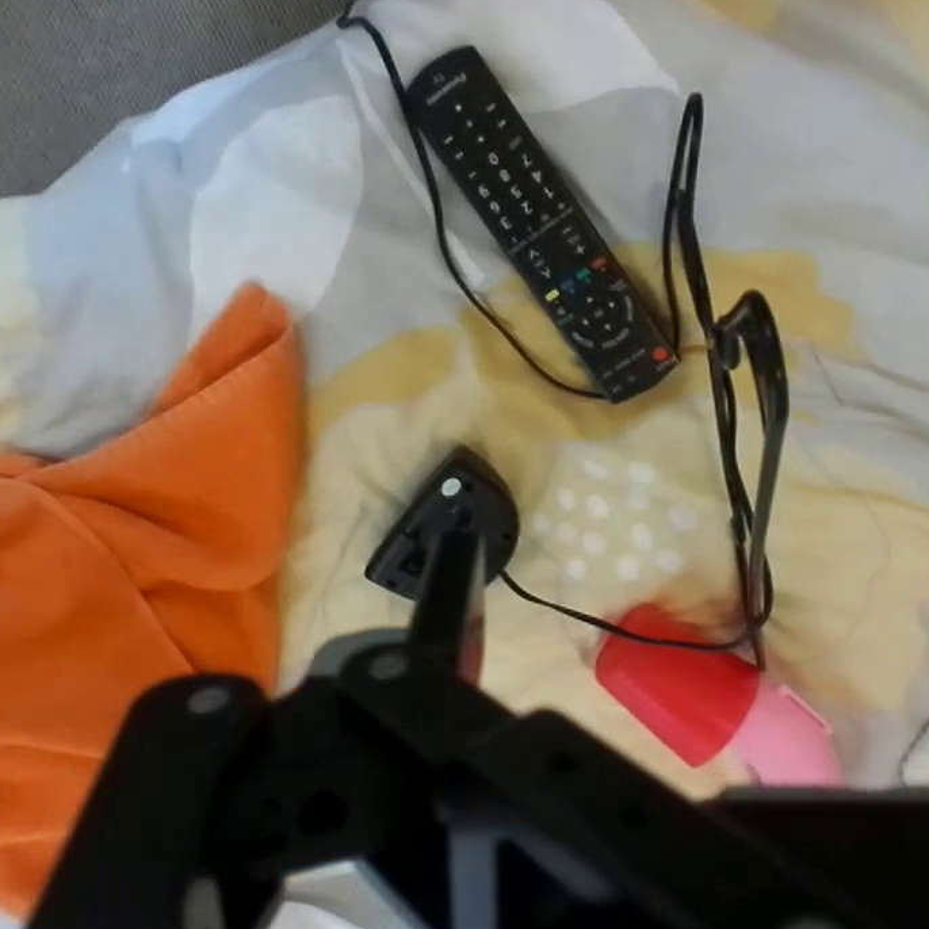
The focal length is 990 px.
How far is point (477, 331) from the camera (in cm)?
58.3
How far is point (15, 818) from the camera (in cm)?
57.7
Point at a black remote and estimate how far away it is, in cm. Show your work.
Location: (471, 123)
Endpoints: (430, 64), (650, 386)
Size in the image = sqrt((650 - 430)^2 + (386 - 64)^2) = 390 px
Actual size: about 21.2 cm
Distance from the camera = focal length * actual size / size in the image = 990 * 21.2 / 390 = 53.8 cm
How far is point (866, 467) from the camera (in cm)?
59.0
